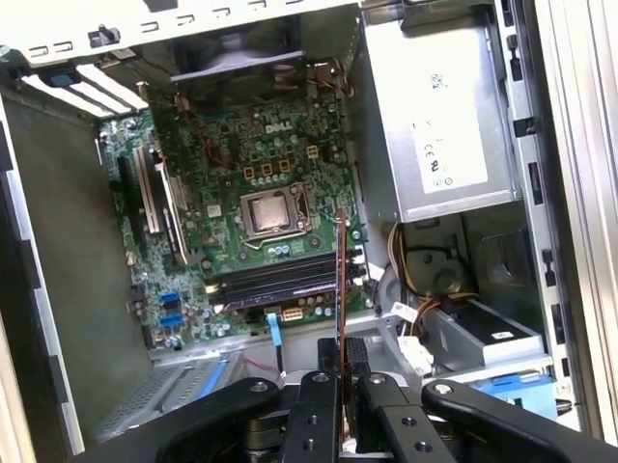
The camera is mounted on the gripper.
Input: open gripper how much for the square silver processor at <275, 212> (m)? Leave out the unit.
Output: 0.067
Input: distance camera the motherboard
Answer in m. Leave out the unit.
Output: 0.392
